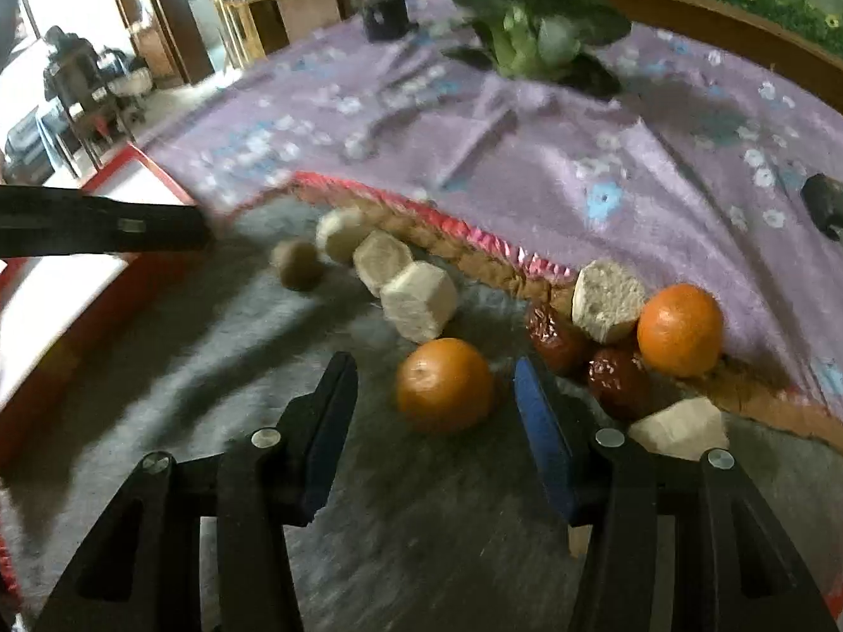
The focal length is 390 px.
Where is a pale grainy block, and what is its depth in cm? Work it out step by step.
Position in the image: (420, 298)
Edges: (398, 274), (443, 327)
Size in the image = √((443 - 398)² + (327 - 274)²) = 70 px
Real size ≈ 2.7 cm
Distance = focal length × real size / size in the image = 390 × 2.7 / 70 = 15.0 cm
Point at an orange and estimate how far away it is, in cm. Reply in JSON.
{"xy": [680, 327], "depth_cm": 11.1}
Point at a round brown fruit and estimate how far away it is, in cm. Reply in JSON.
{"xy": [561, 344], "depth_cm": 13.6}
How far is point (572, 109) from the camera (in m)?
0.257
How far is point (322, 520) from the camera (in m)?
0.116
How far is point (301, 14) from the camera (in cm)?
135.4
